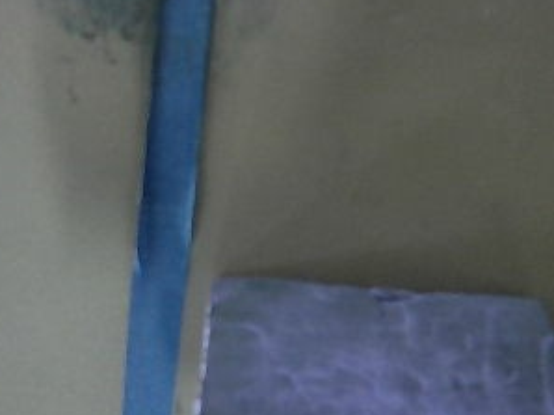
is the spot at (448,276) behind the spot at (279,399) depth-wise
Yes
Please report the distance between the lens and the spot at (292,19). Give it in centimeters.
13.6
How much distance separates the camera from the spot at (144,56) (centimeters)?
13.9
